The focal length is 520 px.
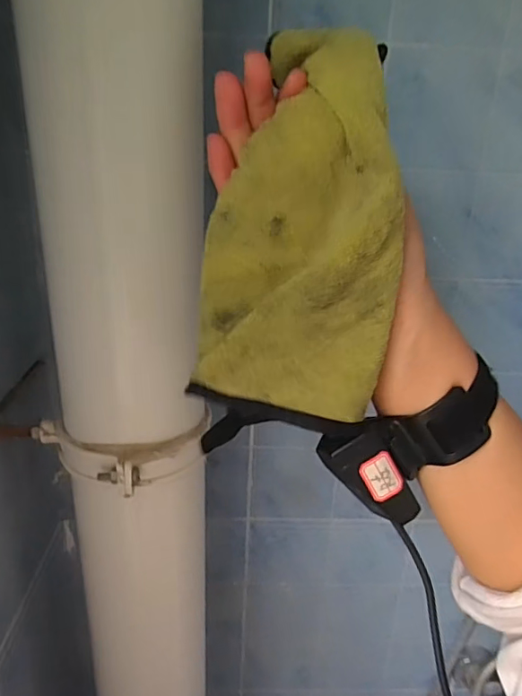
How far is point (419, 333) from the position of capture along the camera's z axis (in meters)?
0.280

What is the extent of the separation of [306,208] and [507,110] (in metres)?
0.316

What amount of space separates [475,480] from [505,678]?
0.464 feet

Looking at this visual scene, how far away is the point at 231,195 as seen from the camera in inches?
10.23

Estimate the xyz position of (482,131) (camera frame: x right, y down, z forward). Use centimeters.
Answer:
(19.9, -19.5, 46.3)

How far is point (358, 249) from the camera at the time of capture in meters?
0.241

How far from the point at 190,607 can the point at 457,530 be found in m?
0.285

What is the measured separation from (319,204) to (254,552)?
50.5 cm

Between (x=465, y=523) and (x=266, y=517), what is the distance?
34.7 centimetres

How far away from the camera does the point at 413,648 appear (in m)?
0.700

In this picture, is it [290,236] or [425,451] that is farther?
[425,451]

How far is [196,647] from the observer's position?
1.681 feet

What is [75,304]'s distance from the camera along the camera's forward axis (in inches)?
13.52

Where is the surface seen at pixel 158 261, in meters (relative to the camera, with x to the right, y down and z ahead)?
(-0.067, -0.056, 0.335)

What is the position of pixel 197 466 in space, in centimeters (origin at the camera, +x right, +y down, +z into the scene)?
(-5.2, 9.8, 42.5)

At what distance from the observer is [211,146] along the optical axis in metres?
0.275

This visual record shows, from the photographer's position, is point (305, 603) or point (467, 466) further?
point (305, 603)

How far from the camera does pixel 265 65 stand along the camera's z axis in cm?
25.2

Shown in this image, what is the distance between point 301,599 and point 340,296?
0.532 meters

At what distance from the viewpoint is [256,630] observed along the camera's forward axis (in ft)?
2.246

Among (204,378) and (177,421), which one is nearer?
(204,378)

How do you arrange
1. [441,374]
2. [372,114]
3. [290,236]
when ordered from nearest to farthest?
[372,114], [290,236], [441,374]

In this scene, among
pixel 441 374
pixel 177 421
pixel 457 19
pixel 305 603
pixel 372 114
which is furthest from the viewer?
pixel 305 603
